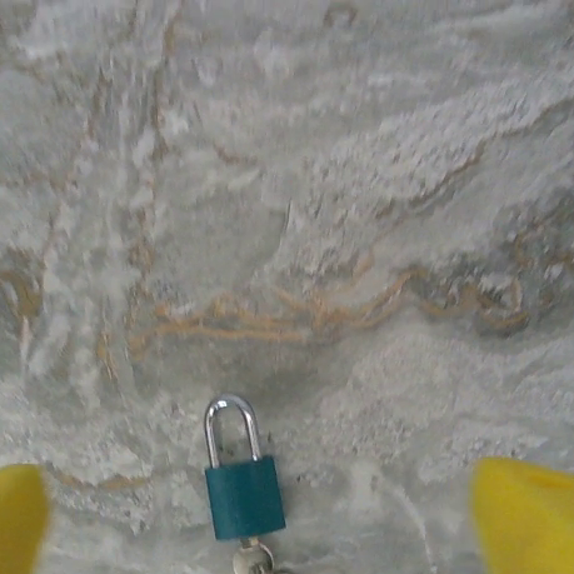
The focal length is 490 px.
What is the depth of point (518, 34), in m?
0.203
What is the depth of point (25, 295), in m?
0.194
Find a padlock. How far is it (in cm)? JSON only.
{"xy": [245, 499], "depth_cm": 16.6}
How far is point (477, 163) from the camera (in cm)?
19.3
